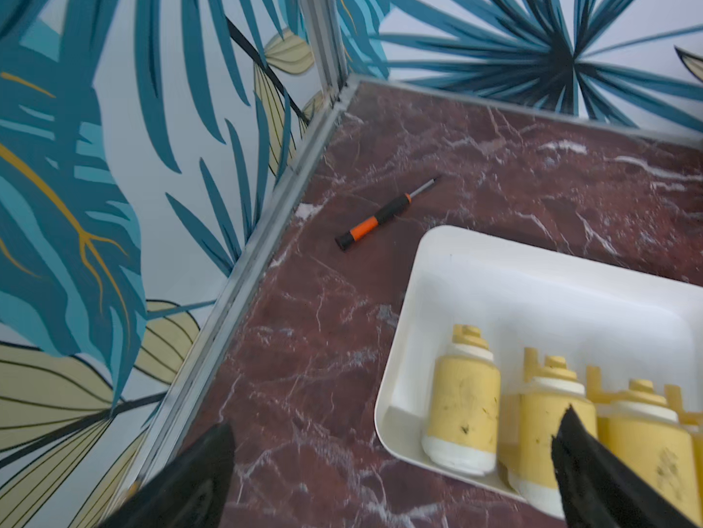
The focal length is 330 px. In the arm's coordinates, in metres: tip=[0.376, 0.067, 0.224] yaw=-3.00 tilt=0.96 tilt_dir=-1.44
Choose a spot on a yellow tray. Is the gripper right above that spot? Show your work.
Yellow tray: at (398, 423)
Spot straight below the gripper: (391, 434)
Offset right in the picture ≈ 0.007 m
Offset up in the picture ≈ 0.008 m
Picture right, in the arm's axes = (cos(yaw), sin(yaw)) = (cos(-3.00), sin(-3.00)) = (-0.990, -0.141)
Picture up, in the arm's axes = (-sin(yaw), cos(yaw)) = (0.141, -0.990)
Move = offset right · picture right + offset up · picture up = 0.007 · (-0.990, -0.141) + 0.008 · (0.141, -0.990) = (-0.006, -0.009) m
Goal = tip + move = (0.376, 0.067) + (-0.006, -0.009) = (0.370, 0.058) m
Distance to move = √((-0.006)² + (-0.009)²) = 0.011 m
Lined up (within 0.02 m)? 0.011 < 0.02, so yes
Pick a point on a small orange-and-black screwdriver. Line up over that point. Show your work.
Small orange-and-black screwdriver: at (381, 216)
Spot straight below the gripper: (391, 434)
Offset right in the picture ≈ -0.009 m
Offset up in the picture ≈ 0.198 m
Picture right, in the arm's axes = (cos(yaw), sin(yaw)) = (cos(-3.00), sin(-3.00)) = (-0.990, -0.141)
Picture up, in the arm's axes = (-sin(yaw), cos(yaw)) = (0.141, -0.990)
Move = offset right · picture right + offset up · picture up = -0.009 · (-0.990, -0.141) + 0.198 · (0.141, -0.990) = (0.037, -0.195) m
Goal = tip + move = (0.376, 0.067) + (0.037, -0.195) = (0.413, -0.128) m
Distance to move = √(0.037² + (-0.195)²) = 0.198 m
Lined up already (within 0.02 m)? 0.198 ≥ 0.02, so no
